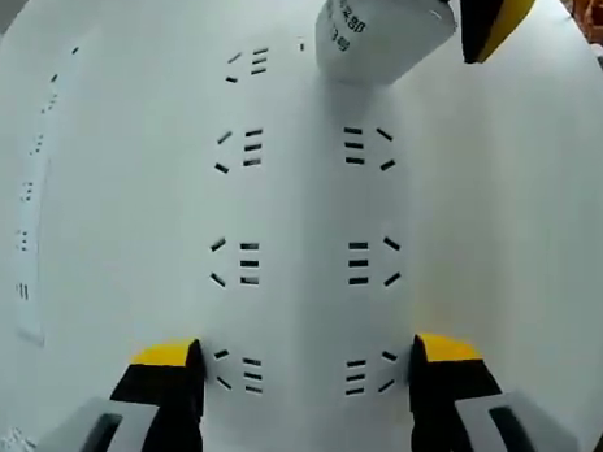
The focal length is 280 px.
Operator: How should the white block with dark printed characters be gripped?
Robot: Firmly by its opposite sides
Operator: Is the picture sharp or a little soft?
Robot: It is a little soft, with fine details slightly blurred.
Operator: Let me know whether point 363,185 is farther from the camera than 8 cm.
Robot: yes
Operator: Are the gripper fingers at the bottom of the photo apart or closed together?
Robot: Apart
